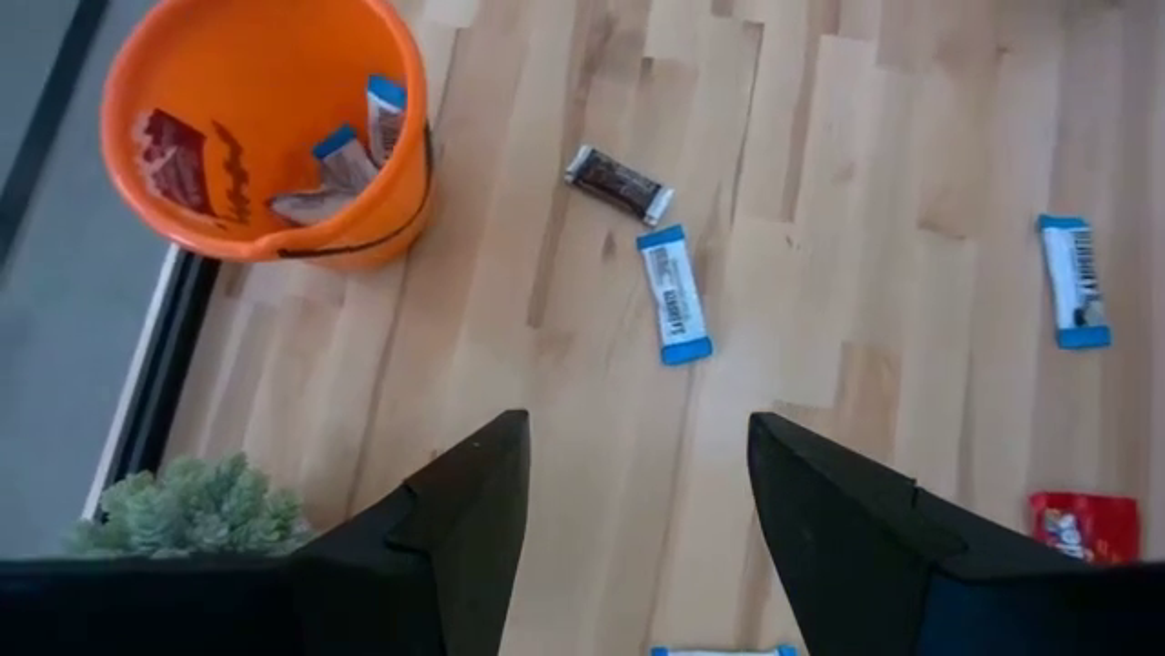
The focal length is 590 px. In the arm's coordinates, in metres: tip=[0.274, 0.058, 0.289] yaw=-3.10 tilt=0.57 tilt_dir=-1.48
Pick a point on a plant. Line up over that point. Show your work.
Plant: at (204, 511)
Going straight down, the gripper lands at: (617, 457)
Offset right in the picture: about -0.217 m
Offset up in the picture: about -0.030 m
Picture right, in the arm's axes = (cos(yaw), sin(yaw)) = (cos(-3.10), sin(-3.10)) = (-0.999, -0.042)
Picture up, in the arm's axes = (-sin(yaw), cos(yaw)) = (0.042, -0.999)
Move = offset right * picture right + offset up * picture up = -0.217 * (-0.999, -0.042) + (-0.030) * (0.042, -0.999) = (0.216, 0.039) m
Target = tip + move = (0.274, 0.058) + (0.216, 0.039) = (0.490, 0.097) m
Distance to move = sqrt(0.216^2 + 0.039^2) = 0.219 m
Lined up to begin with (within 0.02 m)? 0.219 >= 0.02, so no
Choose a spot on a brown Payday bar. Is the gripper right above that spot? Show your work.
Brown Payday bar: at (601, 175)
Going straight down, the gripper lands at: (617, 457)
Offset right in the picture: about -0.010 m
Offset up in the picture: about 0.200 m
Picture right, in the arm's axes = (cos(yaw), sin(yaw)) = (cos(-3.10), sin(-3.10)) = (-0.999, -0.042)
Picture up, in the arm's axes = (-sin(yaw), cos(yaw)) = (0.042, -0.999)
Move = offset right * picture right + offset up * picture up = -0.010 * (-0.999, -0.042) + 0.200 * (0.042, -0.999) = (0.018, -0.199) m
Target = tip + move = (0.274, 0.058) + (0.018, -0.199) = (0.292, -0.141) m
Distance to move = sqrt(0.018^2 + (-0.199)^2) = 0.200 m
Lined up (within 0.02 m)? 0.200 >= 0.02, so no
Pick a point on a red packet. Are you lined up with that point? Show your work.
Red packet: at (1085, 522)
Going straight down, the gripper lands at: (617, 457)
Offset right in the picture: about 0.304 m
Offset up in the picture: about -0.044 m
Picture right, in the arm's axes = (cos(yaw), sin(yaw)) = (cos(-3.10), sin(-3.10)) = (-0.999, -0.042)
Picture up, in the arm's axes = (-sin(yaw), cos(yaw)) = (0.042, -0.999)
Move = offset right * picture right + offset up * picture up = 0.304 * (-0.999, -0.042) + (-0.044) * (0.042, -0.999) = (-0.306, 0.031) m
Target = tip + move = (0.274, 0.058) + (-0.306, 0.031) = (-0.032, 0.089) m
Distance to move = sqrt((-0.306)^2 + 0.031^2) = 0.308 m
Lined up (within 0.02 m)? 0.308 >= 0.02, so no
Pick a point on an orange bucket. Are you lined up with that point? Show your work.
Orange bucket: at (237, 82)
Going straight down, the gripper lands at: (617, 457)
Offset right in the picture: about -0.236 m
Offset up in the picture: about 0.227 m
Picture right, in the arm's axes = (cos(yaw), sin(yaw)) = (cos(-3.10), sin(-3.10)) = (-0.999, -0.042)
Picture up, in the arm's axes = (-sin(yaw), cos(yaw)) = (0.042, -0.999)
Move = offset right * picture right + offset up * picture up = -0.236 * (-0.999, -0.042) + 0.227 * (0.042, -0.999) = (0.245, -0.217) m
Target = tip + move = (0.274, 0.058) + (0.245, -0.217) = (0.519, -0.159) m
Distance to move = sqrt(0.245^2 + (-0.217)^2) = 0.327 m
Lined up (within 0.02 m)? 0.327 >= 0.02, so no
